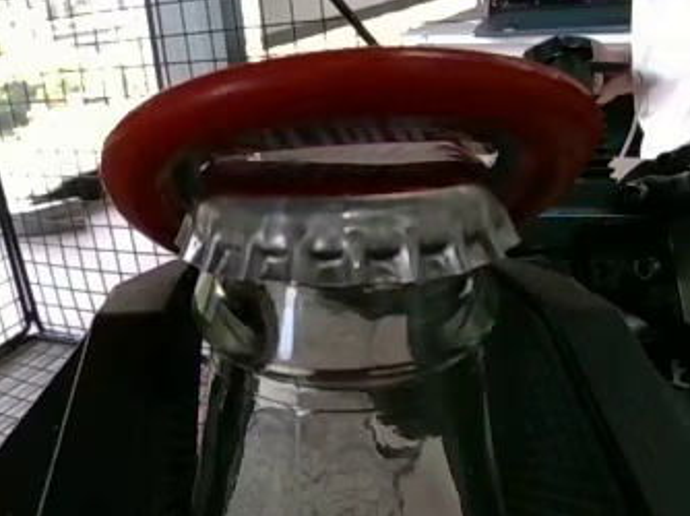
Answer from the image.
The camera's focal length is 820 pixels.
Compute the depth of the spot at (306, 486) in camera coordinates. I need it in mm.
Roughly 80 mm
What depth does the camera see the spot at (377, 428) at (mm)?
Roughly 79 mm
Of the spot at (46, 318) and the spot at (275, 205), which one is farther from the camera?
The spot at (46, 318)
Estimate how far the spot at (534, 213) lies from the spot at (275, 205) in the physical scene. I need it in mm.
Roughly 28 mm
